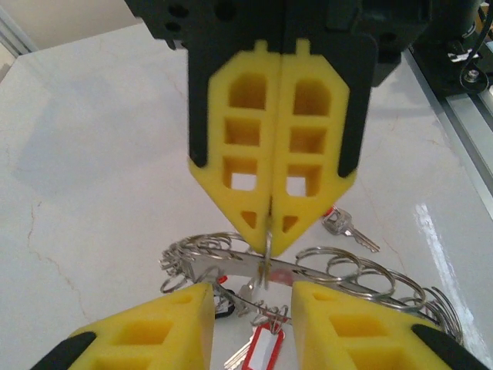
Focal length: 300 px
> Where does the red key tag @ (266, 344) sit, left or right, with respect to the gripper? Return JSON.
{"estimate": "right"}
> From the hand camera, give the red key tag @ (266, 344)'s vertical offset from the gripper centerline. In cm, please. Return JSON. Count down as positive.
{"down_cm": 14.2}
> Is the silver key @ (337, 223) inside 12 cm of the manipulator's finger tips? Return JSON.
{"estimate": false}
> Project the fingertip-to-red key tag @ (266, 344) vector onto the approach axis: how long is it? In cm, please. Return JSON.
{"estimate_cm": 8.8}
